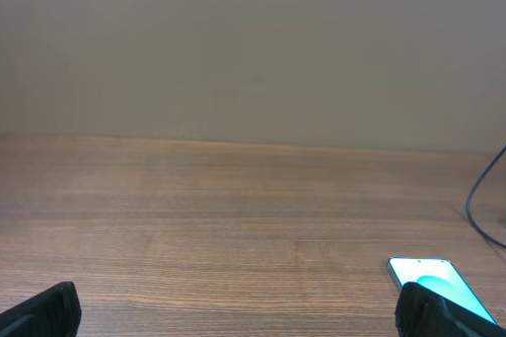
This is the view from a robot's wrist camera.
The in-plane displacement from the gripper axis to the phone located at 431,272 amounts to 199 millimetres to the right and 162 millimetres down.
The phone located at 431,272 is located 322 millimetres from the end effector's fingertips.
